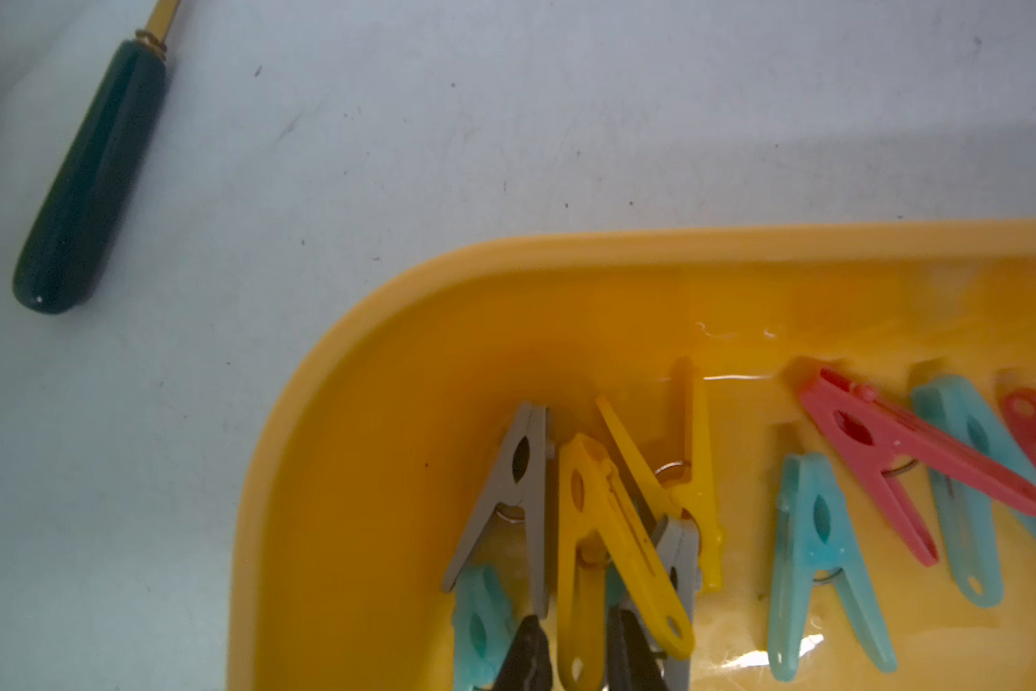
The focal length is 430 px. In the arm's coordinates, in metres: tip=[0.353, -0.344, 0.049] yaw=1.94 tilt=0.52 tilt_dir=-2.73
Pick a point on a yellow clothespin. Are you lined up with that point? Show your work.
Yellow clothespin: at (587, 533)
Going straight down, the gripper lands at: (563, 628)
Offset right in the picture ≈ 0.006 m
Offset up in the picture ≈ 0.017 m
Picture right, in the arm's axes = (cos(yaw), sin(yaw)) = (cos(1.94), sin(1.94)) = (-0.361, 0.933)
Picture up, in the arm's axes = (-sin(yaw), cos(yaw)) = (-0.933, -0.361)
Move = offset right × picture right + offset up × picture up = 0.006 × (-0.361, 0.933) + 0.017 × (-0.933, -0.361) = (-0.018, -0.001) m
Goal = tip + move = (0.353, -0.344) + (-0.018, -0.001) = (0.335, -0.345) m
Distance to move = √((-0.018)² + (-0.001)²) = 0.018 m
Lined up (within 0.02 m)? 0.018 < 0.02, so yes
